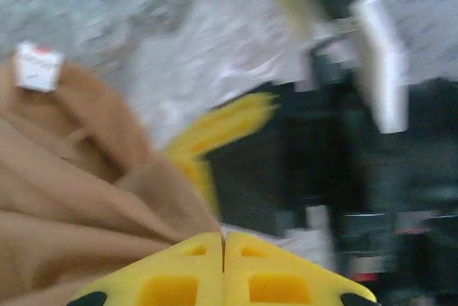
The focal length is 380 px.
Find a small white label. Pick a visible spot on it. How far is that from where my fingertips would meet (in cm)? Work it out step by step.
Where the fingertips would meet: at (222, 254), depth ≈ 9.3 cm
Small white label: at (37, 62), depth ≈ 23.6 cm
Ahead = object depth − fingertip depth = 23.6 − 9.3 = 14.3 cm
Right of the fingertips ≈ -11.5 cm
Down from the fingertips ≈ -6.7 cm
Distance = √(ahead² + right² + down²) = √(14.3² + (-11.5)² + (-6.7)²) = 19.5 cm
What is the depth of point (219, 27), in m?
0.38
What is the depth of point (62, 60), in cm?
25.1
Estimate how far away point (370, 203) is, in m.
0.13
